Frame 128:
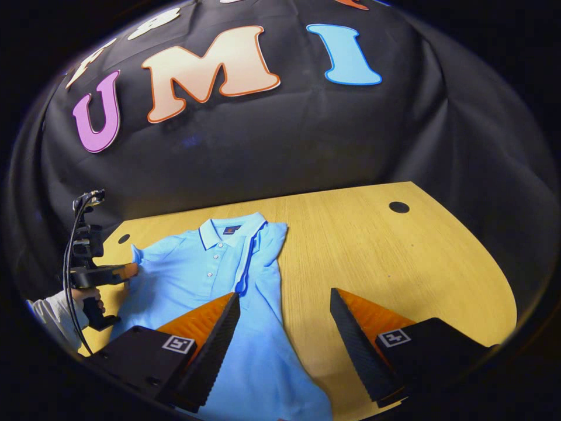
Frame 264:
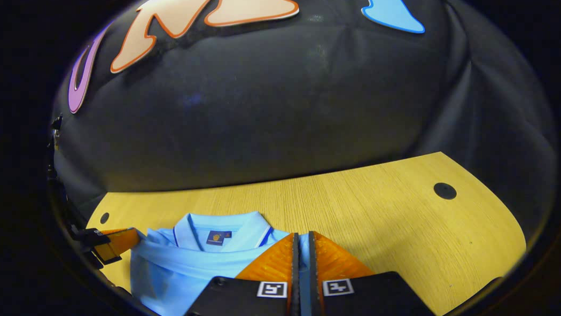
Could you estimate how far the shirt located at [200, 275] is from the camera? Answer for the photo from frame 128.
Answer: 30.5cm
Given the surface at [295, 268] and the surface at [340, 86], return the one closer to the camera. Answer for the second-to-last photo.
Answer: The surface at [295, 268]
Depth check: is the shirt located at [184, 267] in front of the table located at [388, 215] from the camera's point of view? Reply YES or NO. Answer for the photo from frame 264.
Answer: YES
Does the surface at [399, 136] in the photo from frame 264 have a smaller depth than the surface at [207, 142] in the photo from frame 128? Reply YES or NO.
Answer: YES
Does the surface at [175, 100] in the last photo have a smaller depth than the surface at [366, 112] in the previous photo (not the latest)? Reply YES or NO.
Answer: YES
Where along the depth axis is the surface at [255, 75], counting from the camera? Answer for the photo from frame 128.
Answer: 33.6cm
